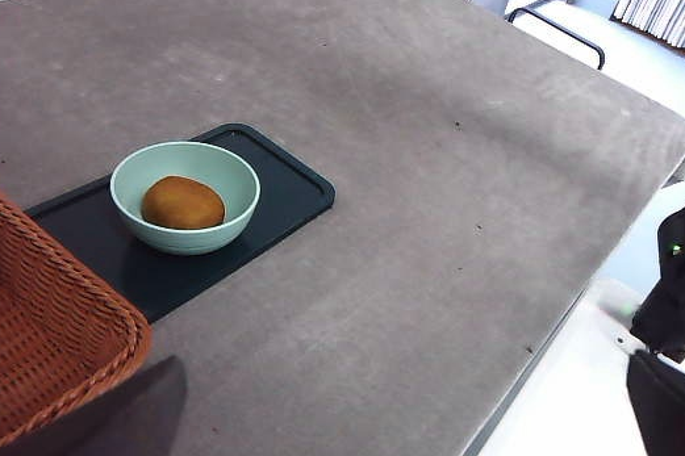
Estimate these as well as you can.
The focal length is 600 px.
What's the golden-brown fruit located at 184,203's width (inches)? 2.7
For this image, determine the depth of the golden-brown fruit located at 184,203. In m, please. 0.518
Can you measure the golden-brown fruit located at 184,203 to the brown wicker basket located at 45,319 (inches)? 5.4
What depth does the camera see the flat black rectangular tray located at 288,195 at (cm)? 62.5
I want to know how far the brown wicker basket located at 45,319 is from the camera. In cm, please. 44.3
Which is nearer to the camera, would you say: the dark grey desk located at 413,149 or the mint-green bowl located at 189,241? mint-green bowl
